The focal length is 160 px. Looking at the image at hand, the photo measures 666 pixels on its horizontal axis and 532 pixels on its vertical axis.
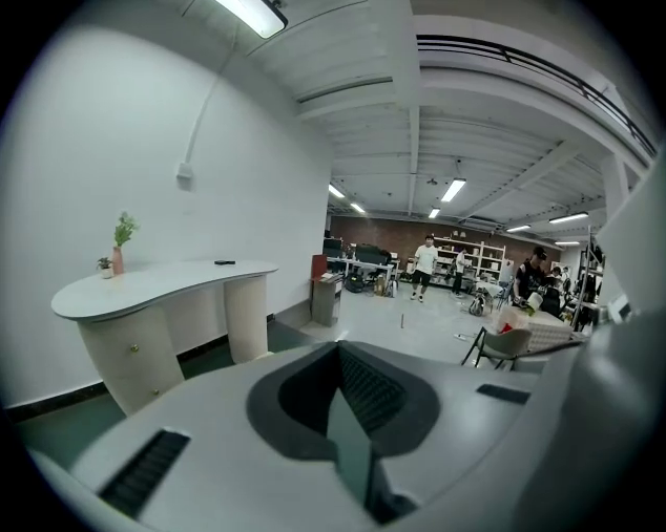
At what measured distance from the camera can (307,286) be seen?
219.3 cm

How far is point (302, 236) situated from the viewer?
75.38 inches

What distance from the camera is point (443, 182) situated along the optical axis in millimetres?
2591

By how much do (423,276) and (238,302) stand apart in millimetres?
3726

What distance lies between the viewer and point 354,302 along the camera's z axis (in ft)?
10.06

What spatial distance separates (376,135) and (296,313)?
2.70 m

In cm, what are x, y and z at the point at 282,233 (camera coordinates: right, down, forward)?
(-53.5, -34.3, 160.6)

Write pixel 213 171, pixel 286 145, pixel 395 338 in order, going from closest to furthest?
pixel 213 171
pixel 286 145
pixel 395 338

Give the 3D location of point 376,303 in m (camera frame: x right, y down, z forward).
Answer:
(0.886, 0.771, 3.102)

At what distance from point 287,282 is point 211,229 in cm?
101.6

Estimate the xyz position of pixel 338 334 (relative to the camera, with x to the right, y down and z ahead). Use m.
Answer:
(0.073, 0.890, 1.958)

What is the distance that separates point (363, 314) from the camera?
2.60 meters

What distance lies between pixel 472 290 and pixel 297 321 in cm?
532.6

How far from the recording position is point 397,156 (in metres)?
2.21

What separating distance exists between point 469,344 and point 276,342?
2480mm

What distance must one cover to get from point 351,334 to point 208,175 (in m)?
2.18

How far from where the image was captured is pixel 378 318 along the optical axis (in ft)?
8.08

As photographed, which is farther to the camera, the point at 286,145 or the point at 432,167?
the point at 432,167

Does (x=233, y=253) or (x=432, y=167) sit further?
(x=432, y=167)

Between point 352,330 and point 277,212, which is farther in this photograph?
point 352,330

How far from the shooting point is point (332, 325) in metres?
2.14

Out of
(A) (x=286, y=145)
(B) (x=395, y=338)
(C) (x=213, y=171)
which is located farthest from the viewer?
(B) (x=395, y=338)

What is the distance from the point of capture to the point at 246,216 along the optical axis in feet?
3.93
